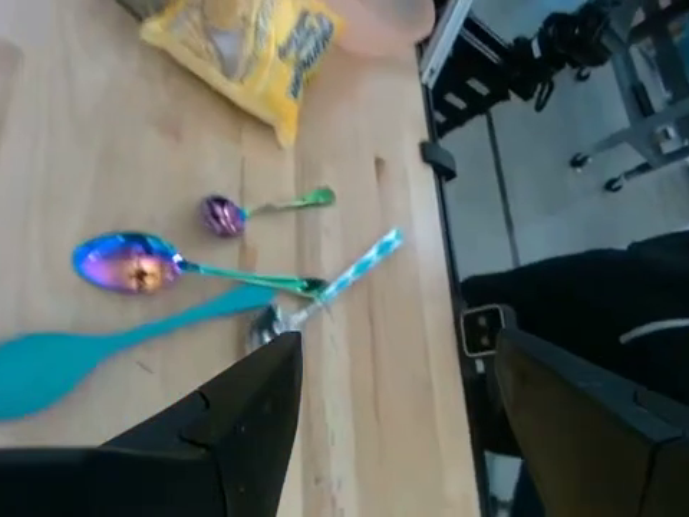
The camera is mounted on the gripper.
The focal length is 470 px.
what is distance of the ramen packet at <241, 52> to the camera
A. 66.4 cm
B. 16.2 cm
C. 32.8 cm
C
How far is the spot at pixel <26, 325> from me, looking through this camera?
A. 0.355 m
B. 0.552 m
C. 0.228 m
C
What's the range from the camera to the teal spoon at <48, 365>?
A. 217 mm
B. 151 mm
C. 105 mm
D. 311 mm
A
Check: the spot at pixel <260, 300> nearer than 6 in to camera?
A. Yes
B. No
B
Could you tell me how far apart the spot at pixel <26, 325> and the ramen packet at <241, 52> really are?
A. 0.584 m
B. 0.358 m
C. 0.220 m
C
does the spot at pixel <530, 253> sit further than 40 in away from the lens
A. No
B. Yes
B
